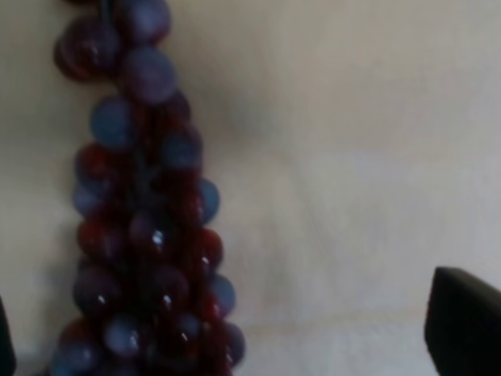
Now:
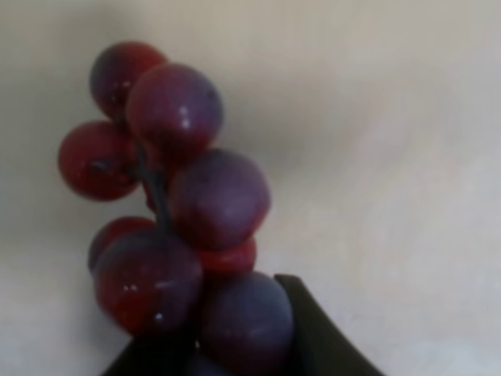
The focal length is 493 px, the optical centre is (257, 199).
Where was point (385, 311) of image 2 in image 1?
[291, 130]
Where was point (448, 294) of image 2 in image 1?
[343, 113]
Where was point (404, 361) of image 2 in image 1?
[312, 174]
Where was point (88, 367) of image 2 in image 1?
[58, 183]
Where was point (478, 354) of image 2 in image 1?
[374, 166]
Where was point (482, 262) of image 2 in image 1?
[369, 83]
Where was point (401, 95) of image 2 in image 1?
out of view
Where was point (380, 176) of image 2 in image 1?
[273, 9]
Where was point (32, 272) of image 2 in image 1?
[7, 103]
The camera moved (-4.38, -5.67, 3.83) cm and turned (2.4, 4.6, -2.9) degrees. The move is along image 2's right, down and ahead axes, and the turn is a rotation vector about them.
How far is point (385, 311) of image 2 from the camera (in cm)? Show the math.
Same point in image 1: (291, 130)
Lens distortion: small
Without the rotation = (291, 130) rotated by (-2.4, -4.6, 2.9) degrees = (254, 152)
Parallax in y = 152 - 311 = -159 px
Pixels from centre = 152 - 199 = -47 px
Depth = (focal length * move down - pixels from centre * move ahead) / parallax = (493 * (-5.67) - (-47) * 3.83) / (-159) = (-2795.31 - (-180.01)) / (-159) = -2615.3 / (-159) = 16.4 cm
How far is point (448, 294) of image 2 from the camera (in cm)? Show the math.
Same point in image 1: (343, 113)
Lens distortion: small
Without the rotation = (343, 113) rotated by (-2.4, -4.6, 2.9) degrees = (306, 138)
Parallax in y = 138 - 294 = -156 px
Pixels from centre = 138 - 199 = -61 px
Depth = (focal length * move down - pixels from centre * move ahead) / parallax = (493 * (-5.67) - (-61) * 3.83) / (-156) = (-2795.31 - (-233.63)) / (-156) = -2561.68 / (-156) = 16.4 cm
